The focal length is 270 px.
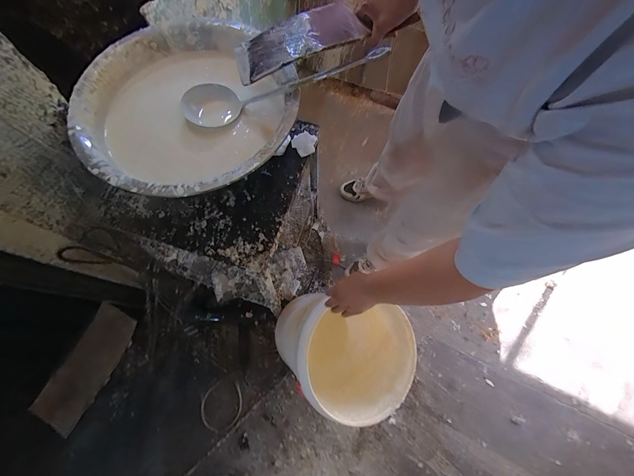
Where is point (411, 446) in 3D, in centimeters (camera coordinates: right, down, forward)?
(30.7, 67.9, 88.6)

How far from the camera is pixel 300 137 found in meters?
0.64

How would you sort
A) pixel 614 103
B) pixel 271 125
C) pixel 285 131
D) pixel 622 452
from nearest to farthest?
pixel 614 103 → pixel 285 131 → pixel 271 125 → pixel 622 452

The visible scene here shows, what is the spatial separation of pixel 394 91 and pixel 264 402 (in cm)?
138.9

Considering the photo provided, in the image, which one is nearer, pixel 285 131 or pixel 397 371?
pixel 285 131

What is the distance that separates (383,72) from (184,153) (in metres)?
1.06

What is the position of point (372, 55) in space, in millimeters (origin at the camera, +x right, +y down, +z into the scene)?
(96, -316, 471)

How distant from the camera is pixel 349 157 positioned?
1.28 m

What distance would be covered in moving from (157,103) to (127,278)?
49.6cm

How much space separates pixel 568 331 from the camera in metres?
1.00

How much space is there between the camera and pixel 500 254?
0.23 meters

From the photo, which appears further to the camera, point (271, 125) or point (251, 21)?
point (251, 21)

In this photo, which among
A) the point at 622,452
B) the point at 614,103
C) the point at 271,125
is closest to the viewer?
the point at 614,103

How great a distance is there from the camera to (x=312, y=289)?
1.06 metres

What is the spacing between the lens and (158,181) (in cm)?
47.4

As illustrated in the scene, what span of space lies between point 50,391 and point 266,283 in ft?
2.92

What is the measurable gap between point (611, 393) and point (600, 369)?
0.07 meters

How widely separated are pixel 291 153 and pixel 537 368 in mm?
1104

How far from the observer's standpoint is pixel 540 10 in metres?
0.15

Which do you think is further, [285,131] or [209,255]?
[209,255]

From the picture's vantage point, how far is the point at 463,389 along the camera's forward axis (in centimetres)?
93.9

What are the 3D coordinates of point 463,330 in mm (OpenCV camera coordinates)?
(542, 344, 1010)

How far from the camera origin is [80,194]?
59.9 cm
